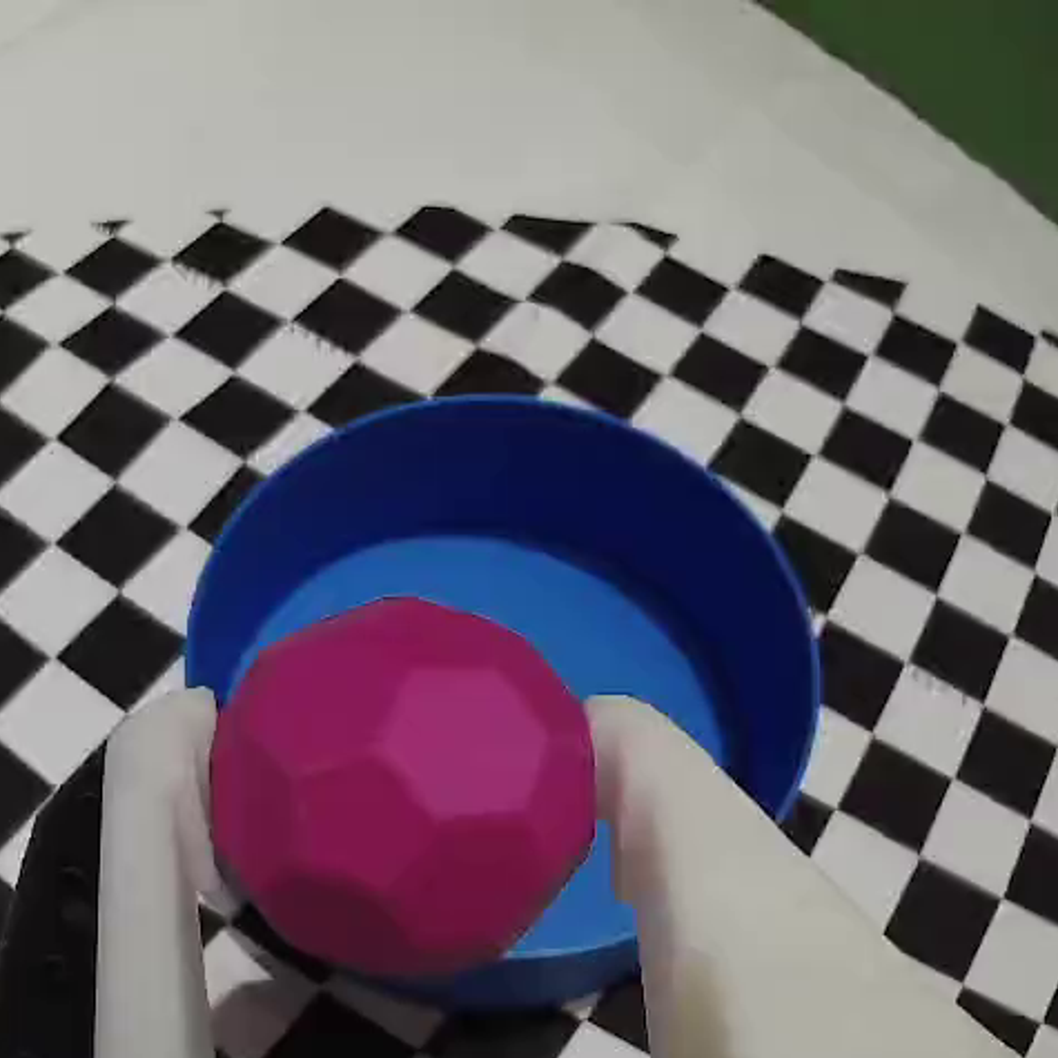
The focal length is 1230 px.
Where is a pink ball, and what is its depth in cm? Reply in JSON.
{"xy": [406, 767], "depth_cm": 10.1}
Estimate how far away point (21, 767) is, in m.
0.211
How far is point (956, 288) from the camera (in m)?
0.318
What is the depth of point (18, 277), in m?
0.290
